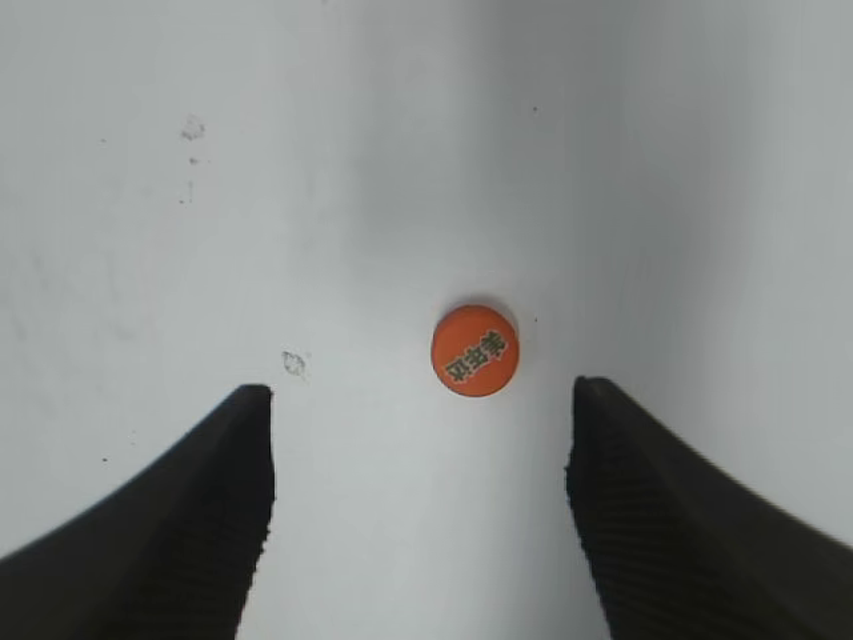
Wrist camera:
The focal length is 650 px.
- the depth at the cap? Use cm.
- 21.4cm
